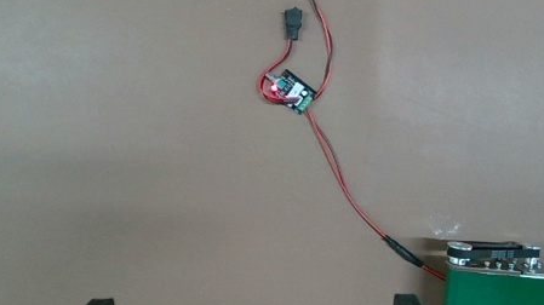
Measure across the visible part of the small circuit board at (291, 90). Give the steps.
Actual span ≈ 4.9 cm
Edge pixels: (277, 79), (308, 104)
Span in the image = √((308 − 277)² + (104 − 79)²) = 40 px
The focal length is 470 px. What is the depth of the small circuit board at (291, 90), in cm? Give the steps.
Distance from the camera = focal length × actual span / span in the image = 470 × 4.9 / 40 = 57.6 cm
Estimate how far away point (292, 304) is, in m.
0.60
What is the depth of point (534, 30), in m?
0.59
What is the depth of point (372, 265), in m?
0.60
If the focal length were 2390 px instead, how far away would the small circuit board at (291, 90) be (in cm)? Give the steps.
Distance from the camera = focal length × actual span / span in the image = 2390 × 4.9 / 40 = 292.8 cm
